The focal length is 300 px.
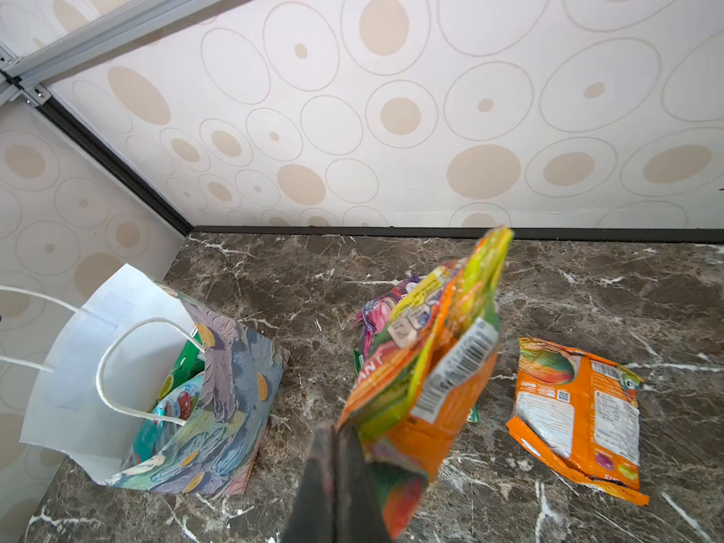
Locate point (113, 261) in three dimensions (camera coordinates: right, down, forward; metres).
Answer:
(-0.601, -0.022, 0.682)

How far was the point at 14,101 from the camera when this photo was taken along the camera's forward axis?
0.509 m

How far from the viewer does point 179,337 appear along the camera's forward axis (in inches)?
17.49

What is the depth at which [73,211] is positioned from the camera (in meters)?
0.603

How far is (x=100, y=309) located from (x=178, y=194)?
18.49 inches

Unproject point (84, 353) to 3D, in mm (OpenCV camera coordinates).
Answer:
(-331, 92, 334)

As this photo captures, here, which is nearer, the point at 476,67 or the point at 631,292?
the point at 476,67

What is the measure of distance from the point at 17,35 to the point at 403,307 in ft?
2.519

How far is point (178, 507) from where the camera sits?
0.461 m

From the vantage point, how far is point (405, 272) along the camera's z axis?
558mm

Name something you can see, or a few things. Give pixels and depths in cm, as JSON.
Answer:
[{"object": "orange pkt", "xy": [428, 367], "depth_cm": 9.4}]

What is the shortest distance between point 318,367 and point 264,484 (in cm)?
17.7

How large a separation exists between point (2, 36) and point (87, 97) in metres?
0.125

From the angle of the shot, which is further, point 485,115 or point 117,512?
point 117,512

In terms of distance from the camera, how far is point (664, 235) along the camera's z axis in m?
0.488

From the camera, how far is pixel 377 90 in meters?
0.417

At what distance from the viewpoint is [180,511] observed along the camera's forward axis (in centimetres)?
45.7

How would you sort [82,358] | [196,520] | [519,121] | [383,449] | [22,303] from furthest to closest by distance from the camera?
[22,303], [196,520], [519,121], [82,358], [383,449]
